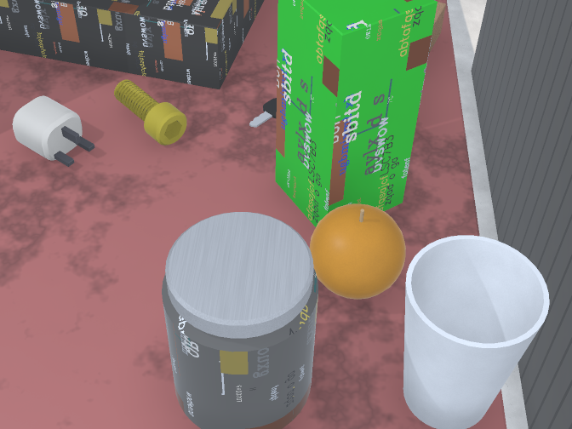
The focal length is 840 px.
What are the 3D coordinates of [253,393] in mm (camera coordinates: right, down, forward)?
(-18, 99, 465)

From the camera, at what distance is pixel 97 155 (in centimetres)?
67.8

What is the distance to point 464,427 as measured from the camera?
0.512 metres

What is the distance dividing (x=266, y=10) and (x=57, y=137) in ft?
0.890

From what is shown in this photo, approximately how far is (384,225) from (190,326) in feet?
0.555

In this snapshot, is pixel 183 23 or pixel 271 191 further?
pixel 183 23

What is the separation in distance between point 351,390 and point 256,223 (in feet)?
0.453

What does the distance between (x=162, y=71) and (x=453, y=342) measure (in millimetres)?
412

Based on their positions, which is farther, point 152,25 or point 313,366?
point 152,25

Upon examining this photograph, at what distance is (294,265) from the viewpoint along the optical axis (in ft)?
1.469

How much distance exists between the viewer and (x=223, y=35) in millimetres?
715

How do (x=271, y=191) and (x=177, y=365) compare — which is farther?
(x=271, y=191)

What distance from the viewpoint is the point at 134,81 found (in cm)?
74.4

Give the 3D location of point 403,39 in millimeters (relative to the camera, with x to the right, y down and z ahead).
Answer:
(73, -109, 522)

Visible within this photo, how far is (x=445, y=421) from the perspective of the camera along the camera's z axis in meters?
0.504

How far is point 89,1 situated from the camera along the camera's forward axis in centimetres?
71.5

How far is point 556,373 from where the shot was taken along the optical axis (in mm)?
1209
